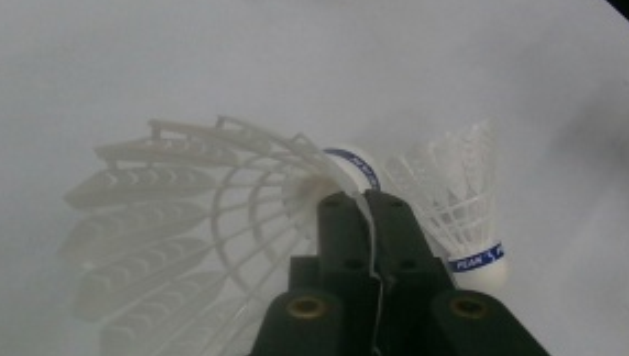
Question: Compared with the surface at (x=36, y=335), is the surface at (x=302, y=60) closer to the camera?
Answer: no

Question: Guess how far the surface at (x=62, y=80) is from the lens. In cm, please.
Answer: 21.3 cm

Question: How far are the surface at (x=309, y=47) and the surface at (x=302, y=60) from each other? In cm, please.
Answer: 1.2 cm

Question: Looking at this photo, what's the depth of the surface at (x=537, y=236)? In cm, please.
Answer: 27.1 cm

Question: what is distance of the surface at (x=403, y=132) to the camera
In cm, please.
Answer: 27.2 cm

